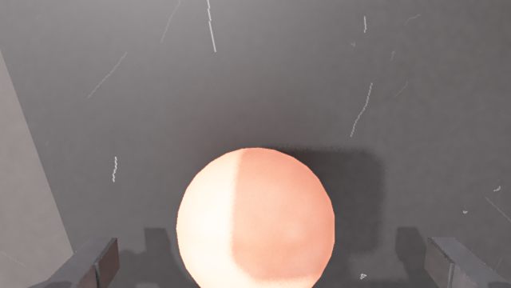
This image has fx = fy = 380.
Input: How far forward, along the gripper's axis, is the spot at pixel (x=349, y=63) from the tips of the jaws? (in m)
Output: I'd say 0.042 m.
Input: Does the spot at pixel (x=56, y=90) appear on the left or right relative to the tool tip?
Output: Pretty sure it's left.
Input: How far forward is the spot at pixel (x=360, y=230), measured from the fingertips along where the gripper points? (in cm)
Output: About 4.6 cm along the axis.
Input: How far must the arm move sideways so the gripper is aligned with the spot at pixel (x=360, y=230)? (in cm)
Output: Roughly 4.3 cm right.
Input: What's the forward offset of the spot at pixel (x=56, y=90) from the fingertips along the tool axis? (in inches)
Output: 1.4 in.
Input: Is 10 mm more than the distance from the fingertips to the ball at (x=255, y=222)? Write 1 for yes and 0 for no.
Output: 0
